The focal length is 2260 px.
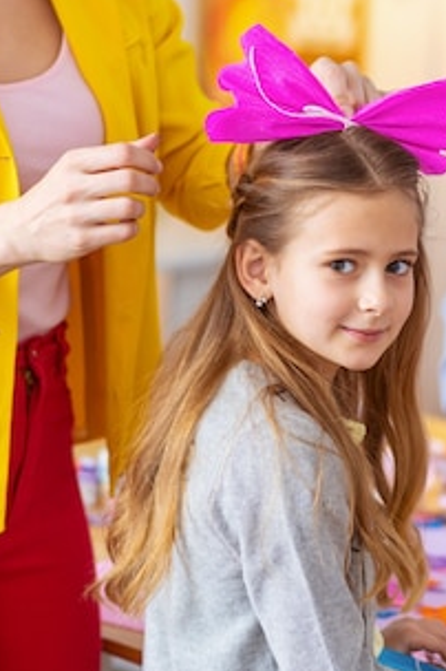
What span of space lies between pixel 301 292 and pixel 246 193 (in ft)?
0.40

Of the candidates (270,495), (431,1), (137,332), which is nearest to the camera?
(270,495)

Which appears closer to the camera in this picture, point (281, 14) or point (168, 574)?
point (168, 574)

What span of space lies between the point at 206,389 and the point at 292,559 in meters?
0.18

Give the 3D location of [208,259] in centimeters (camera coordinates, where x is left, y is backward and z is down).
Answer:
(3, -403, -14)

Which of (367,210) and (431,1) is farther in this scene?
(431,1)

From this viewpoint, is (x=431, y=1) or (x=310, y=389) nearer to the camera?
(x=310, y=389)

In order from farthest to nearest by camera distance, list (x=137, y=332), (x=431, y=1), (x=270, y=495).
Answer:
1. (x=431, y=1)
2. (x=137, y=332)
3. (x=270, y=495)

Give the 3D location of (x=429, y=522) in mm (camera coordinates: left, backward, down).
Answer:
(-238, -2613, 215)

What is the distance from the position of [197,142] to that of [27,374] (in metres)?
0.36

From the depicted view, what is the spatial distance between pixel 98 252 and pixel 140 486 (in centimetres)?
27

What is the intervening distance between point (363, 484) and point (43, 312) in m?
0.37

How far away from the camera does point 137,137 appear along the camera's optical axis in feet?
7.08

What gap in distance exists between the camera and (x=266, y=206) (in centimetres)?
192

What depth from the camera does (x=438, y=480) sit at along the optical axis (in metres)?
2.76

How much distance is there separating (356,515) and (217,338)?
0.64 ft

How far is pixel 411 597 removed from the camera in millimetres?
2034

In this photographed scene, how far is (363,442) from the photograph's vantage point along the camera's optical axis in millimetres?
2031

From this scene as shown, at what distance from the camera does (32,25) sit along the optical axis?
2089 mm

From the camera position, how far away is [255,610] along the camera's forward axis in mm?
1847

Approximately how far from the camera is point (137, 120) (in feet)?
7.23

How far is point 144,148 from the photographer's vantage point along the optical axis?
1.87 m

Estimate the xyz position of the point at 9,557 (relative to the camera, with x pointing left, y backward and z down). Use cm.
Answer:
(19, -205, 20)
